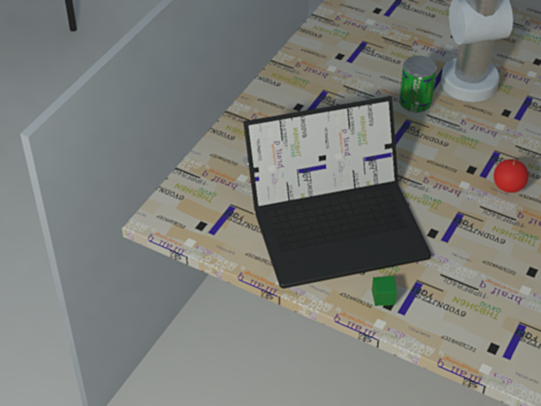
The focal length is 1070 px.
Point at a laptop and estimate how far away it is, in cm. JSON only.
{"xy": [330, 193], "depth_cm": 221.2}
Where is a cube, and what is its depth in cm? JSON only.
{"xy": [384, 290], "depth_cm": 200.6}
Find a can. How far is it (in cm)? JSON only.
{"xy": [418, 84], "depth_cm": 235.1}
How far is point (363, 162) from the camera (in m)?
2.206
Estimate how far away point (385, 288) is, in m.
2.010
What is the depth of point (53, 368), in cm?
298.4
